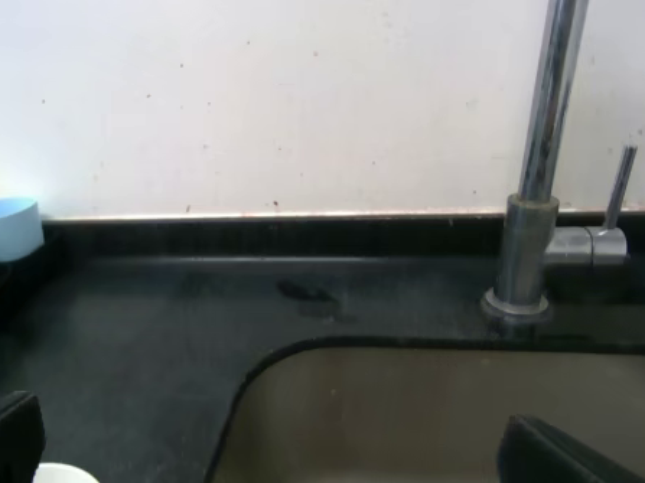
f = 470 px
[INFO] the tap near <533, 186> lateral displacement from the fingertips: right by 7.4 inches
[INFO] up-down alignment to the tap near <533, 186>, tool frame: down by 1.5 inches
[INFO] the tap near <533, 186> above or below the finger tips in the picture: above
